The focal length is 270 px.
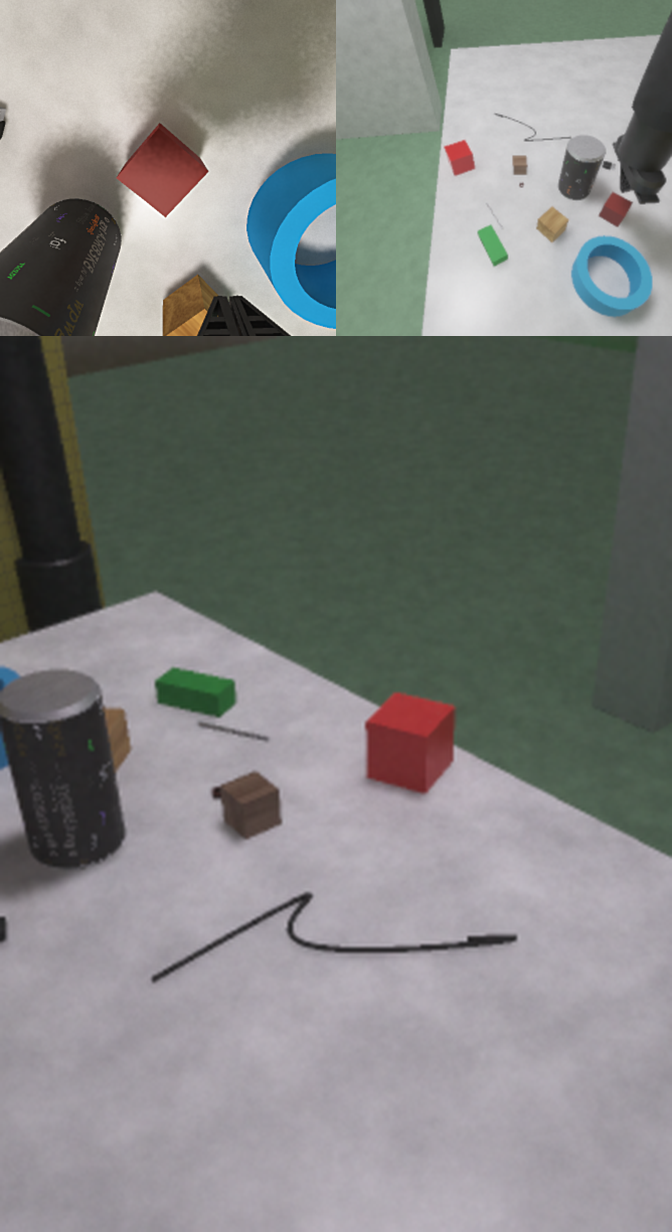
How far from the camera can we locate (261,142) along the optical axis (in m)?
0.195

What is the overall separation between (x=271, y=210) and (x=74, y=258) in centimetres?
12.0

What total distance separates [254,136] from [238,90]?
0.033 meters

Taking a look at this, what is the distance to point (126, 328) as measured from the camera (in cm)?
23.2

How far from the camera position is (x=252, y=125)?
0.192 metres

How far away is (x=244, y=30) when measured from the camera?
7.01 inches

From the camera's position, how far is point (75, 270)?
129 mm

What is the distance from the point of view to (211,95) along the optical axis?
0.187m

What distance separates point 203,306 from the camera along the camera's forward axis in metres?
0.186

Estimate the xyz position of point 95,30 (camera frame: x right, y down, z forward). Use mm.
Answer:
(-47, -89, 177)

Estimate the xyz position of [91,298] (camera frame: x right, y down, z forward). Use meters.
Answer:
(-0.037, 0.063, 0.129)

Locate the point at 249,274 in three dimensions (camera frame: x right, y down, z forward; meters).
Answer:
(0.066, 0.086, 0.221)

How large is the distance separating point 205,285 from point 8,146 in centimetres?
18.3

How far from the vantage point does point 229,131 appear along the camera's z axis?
0.634 ft

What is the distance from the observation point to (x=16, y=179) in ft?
0.655
